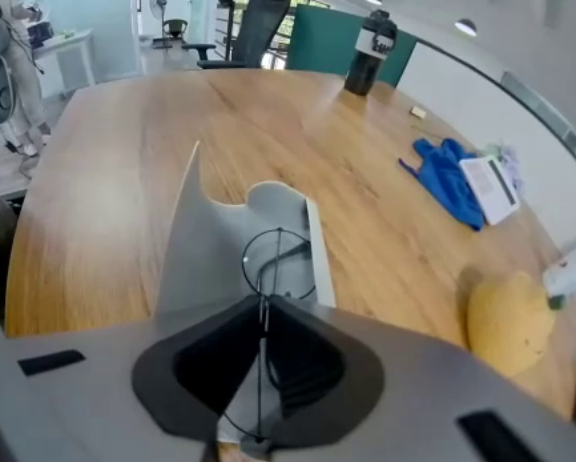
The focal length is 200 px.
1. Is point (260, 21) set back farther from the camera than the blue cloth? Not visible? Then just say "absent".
Yes
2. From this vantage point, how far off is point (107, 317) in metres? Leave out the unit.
0.098
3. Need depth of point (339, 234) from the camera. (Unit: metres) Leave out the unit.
0.181
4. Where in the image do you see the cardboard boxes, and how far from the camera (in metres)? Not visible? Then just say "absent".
absent
